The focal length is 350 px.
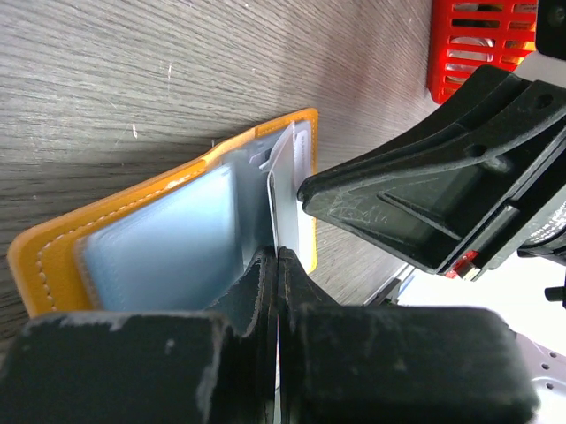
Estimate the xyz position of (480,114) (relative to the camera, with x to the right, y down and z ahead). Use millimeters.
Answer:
(97, -49, 169)

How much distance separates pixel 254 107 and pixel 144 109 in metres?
0.055

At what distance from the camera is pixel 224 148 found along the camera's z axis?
0.135 meters

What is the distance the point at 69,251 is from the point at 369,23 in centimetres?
22.1

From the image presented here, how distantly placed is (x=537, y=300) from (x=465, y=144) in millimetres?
630

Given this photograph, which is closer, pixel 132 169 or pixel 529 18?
pixel 132 169

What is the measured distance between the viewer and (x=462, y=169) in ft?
0.541

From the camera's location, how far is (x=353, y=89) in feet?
0.756

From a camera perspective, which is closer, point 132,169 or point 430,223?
point 132,169

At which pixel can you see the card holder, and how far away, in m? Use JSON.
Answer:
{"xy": [44, 258], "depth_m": 0.086}

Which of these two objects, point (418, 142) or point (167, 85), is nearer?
point (167, 85)

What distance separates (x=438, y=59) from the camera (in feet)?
1.182

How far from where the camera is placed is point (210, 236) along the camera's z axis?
127 millimetres

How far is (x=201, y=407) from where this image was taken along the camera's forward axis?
29mm

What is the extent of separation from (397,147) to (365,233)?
1.81 inches

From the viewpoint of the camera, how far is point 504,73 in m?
0.167

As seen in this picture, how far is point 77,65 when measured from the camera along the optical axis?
0.087 metres

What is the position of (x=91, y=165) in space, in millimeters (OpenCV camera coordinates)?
(-54, -14, 97)
